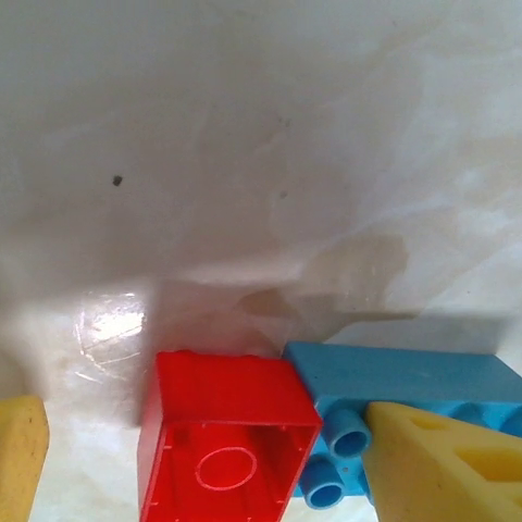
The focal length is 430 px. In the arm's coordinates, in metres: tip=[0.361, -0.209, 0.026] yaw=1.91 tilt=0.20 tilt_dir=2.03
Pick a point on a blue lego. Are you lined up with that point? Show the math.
Blue lego: at (417, 386)
Going straight down, the gripper lands at: (205, 420)
Error right in the image ~ 0.050 m
Error up in the image ~ 0.004 m
Image right, in the arm's axes = (cos(yaw), sin(yaw)) = (cos(1.91), sin(1.91)) = (-0.333, 0.943)
Image up, in the arm's axes = (-sin(yaw), cos(yaw)) = (-0.943, -0.333)
Move = error right * image right + error up * image up = 0.050 * (-0.333, 0.943) + 0.004 * (-0.943, -0.333) = (-0.020, 0.046) m
New position = tip + move = (0.361, -0.209) + (-0.020, 0.046) = (0.341, -0.163) m
Length of the move = sqrt((-0.020)**2 + 0.046**2) = 0.050 m
Lined up (within 0.02 m)? 0.050 >= 0.02, so no
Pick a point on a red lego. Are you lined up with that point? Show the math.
Red lego: at (224, 435)
Going straight down, the gripper lands at: (205, 420)
Error right in the image ~ 0.003 m
Error up in the image ~ 0.003 m
Image right, in the arm's axes = (cos(yaw), sin(yaw)) = (cos(1.91), sin(1.91)) = (-0.333, 0.943)
Image up, in the arm's axes = (-sin(yaw), cos(yaw)) = (-0.943, -0.333)
Move = error right * image right + error up * image up = 0.003 * (-0.333, 0.943) + 0.003 * (-0.943, -0.333) = (-0.004, 0.002) m
New position = tip + move = (0.361, -0.209) + (-0.004, 0.002) = (0.357, -0.207) m
Length of the move = sqrt((-0.004)**2 + 0.002**2) = 0.004 m
Lined up (within 0.02 m)? 0.004 < 0.02, so yes
